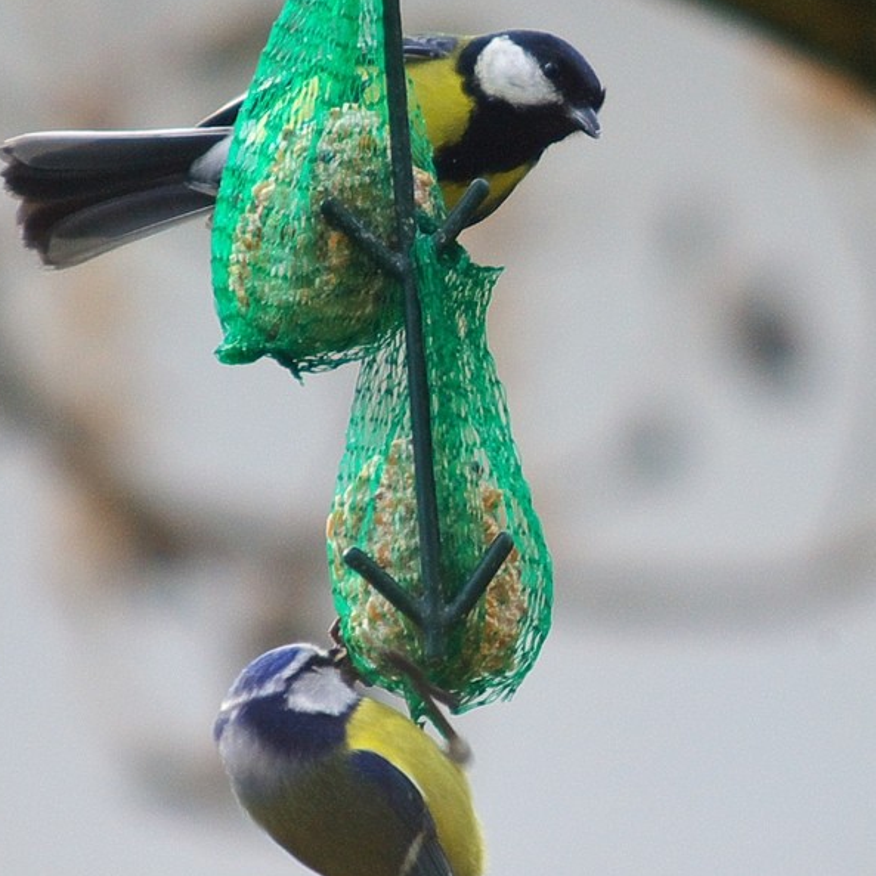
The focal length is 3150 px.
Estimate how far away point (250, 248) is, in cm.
71.5
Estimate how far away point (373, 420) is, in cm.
73.5
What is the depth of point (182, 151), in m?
0.81
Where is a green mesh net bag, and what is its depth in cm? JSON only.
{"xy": [312, 167], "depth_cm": 70.1}
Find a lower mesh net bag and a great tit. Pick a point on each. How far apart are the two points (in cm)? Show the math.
Lower mesh net bag: at (458, 491), depth ≈ 71.7 cm
Great tit: at (189, 164), depth ≈ 80.9 cm
Gap across the image ≈ 10.6 cm
Depth gap = 80.9 - 71.7 = 9.2 cm
Total distance = √(gap across the image² + depth gap²) = √(10.6² + 9.2²) = 14.0 cm
